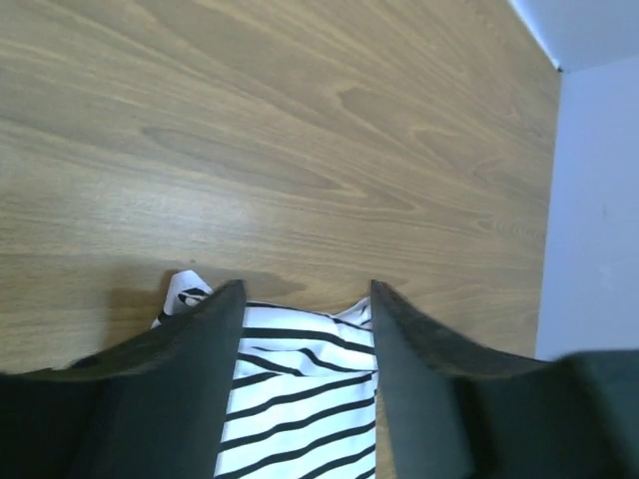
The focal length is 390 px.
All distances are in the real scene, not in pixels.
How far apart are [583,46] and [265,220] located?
677 millimetres

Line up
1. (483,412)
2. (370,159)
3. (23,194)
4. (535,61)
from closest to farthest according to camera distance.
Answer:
1. (483,412)
2. (23,194)
3. (370,159)
4. (535,61)

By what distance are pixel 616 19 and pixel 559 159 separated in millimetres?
223

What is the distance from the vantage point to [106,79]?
190 millimetres

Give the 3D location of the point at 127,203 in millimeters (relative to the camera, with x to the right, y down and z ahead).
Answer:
(-101, -22, 201)

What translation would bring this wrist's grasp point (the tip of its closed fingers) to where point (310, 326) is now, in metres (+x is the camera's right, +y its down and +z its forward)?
(-0.002, 0.035, 0.096)

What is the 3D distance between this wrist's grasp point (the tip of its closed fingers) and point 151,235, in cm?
10.8

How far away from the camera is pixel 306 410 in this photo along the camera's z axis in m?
0.278

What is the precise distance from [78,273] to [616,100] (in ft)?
2.703

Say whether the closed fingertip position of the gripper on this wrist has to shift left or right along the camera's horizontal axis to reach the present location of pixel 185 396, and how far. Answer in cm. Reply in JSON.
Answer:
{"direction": "left", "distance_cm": 2.4}

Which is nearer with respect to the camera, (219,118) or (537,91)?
(219,118)

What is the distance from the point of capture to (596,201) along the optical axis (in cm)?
66.4

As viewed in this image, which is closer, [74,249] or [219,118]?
[74,249]

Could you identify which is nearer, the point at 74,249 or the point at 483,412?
the point at 483,412

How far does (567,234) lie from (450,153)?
401 millimetres

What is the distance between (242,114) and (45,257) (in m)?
0.135

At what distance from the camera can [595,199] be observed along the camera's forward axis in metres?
0.666

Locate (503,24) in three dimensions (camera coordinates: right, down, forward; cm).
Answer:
(23.8, -28.9, 50.6)

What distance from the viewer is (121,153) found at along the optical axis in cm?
19.7

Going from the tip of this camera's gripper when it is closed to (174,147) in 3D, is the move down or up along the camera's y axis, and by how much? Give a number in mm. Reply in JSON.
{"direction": "up", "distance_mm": 71}

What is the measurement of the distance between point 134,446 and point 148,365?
1.3cm

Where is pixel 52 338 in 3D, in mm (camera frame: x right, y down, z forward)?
(-127, 44, 182)

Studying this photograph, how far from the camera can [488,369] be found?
0.064 m

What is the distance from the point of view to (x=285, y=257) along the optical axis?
0.907ft

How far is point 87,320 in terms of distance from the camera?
0.628 ft

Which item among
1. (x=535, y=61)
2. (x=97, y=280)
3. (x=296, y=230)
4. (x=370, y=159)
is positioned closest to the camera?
(x=97, y=280)

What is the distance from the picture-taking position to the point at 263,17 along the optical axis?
25.0 centimetres
